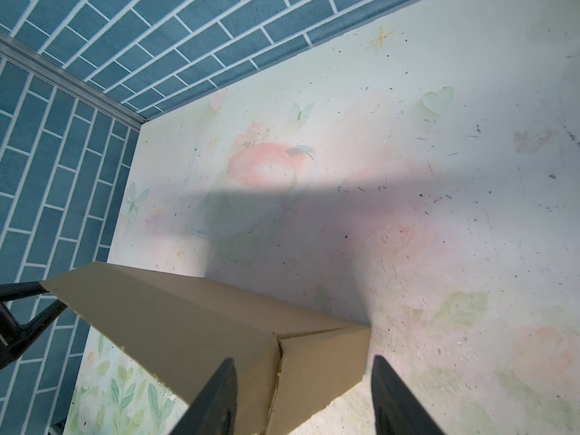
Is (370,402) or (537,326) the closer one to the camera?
(537,326)

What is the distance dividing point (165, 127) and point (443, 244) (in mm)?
659

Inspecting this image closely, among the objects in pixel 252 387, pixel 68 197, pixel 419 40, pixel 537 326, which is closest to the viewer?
pixel 252 387

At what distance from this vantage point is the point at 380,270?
0.923ft

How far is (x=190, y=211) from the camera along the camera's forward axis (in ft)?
1.654

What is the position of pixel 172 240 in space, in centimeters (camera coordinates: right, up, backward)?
(-23.5, -4.4, -51.4)

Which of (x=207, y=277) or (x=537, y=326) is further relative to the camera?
(x=207, y=277)

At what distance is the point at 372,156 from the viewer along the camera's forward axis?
32.3cm

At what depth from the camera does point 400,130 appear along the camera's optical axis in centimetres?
31.2

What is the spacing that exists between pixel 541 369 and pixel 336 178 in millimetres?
265

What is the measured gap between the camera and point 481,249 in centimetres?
23.5

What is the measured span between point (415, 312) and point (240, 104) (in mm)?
450

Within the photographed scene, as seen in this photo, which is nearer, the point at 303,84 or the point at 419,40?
the point at 419,40

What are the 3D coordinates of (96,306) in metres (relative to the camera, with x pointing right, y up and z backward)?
(-0.148, -0.064, -0.197)

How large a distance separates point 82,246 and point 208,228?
0.421 meters

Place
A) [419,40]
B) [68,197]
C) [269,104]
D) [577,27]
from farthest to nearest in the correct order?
[68,197] > [269,104] > [419,40] > [577,27]

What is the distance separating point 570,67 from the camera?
0.236 m

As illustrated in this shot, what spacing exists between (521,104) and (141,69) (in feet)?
2.264

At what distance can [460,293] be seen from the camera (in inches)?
9.26

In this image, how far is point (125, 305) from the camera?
0.194 metres

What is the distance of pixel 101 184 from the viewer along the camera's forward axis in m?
0.696

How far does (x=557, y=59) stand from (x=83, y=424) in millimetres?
920

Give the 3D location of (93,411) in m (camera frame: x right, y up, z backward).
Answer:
(-0.396, -0.366, -0.511)
